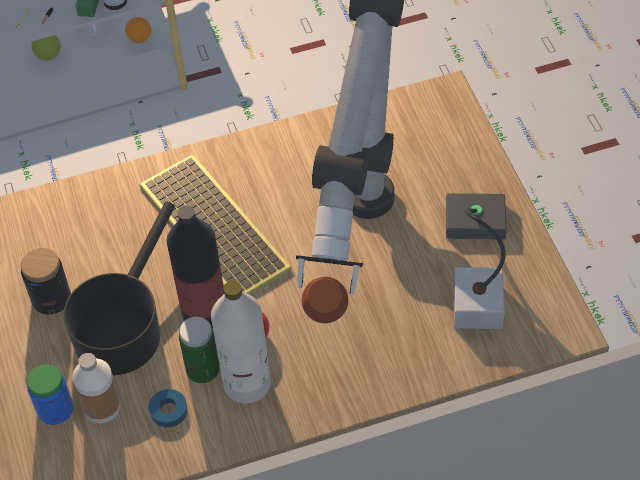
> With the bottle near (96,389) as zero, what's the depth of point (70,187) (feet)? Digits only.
1.4
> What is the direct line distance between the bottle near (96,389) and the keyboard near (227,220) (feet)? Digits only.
1.6
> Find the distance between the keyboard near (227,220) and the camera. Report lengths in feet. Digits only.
9.4
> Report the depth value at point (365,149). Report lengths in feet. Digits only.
9.0
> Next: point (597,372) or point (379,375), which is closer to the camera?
point (597,372)
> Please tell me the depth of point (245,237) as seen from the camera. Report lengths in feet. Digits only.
9.3
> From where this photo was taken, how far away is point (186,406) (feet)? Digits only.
8.6
